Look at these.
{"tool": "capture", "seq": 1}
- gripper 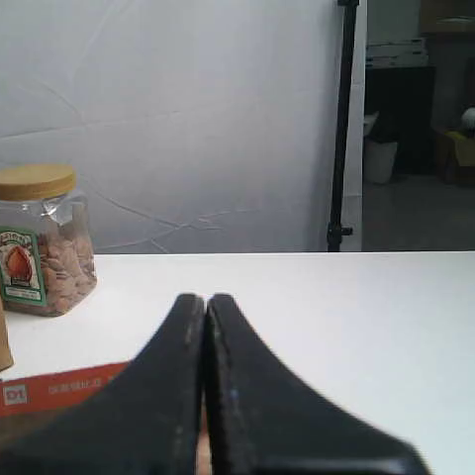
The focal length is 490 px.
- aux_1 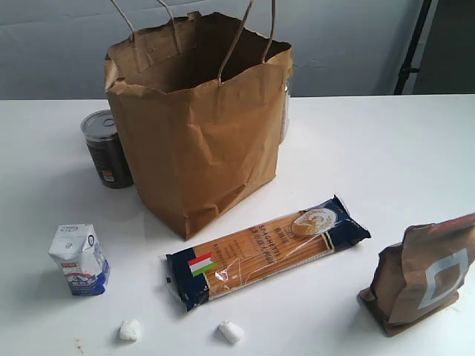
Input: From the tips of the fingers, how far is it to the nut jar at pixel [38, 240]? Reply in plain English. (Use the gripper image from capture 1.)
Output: Around 43.6 cm to the nut jar at pixel [38, 240].
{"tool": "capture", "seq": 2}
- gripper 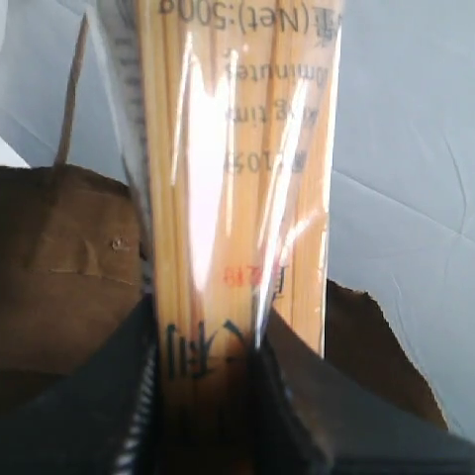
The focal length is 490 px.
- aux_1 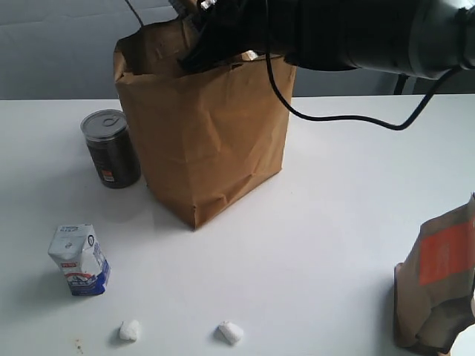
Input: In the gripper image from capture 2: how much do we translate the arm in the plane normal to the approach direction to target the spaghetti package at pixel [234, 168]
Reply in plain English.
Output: 0.6 cm right and 4.9 cm up, then it's aligned.
